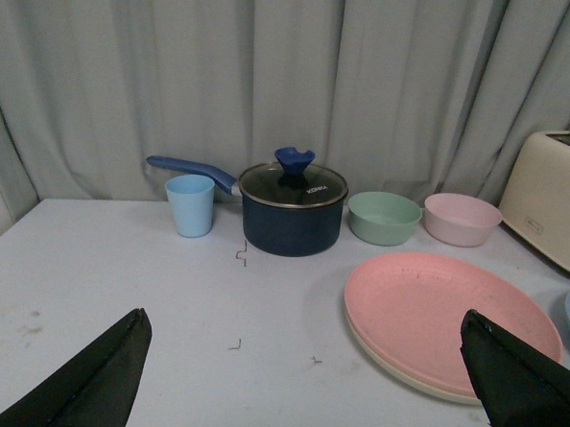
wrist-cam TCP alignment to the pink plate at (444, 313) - Right 215 millimeters; down 250 millimeters
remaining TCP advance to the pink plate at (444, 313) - 277 millimeters
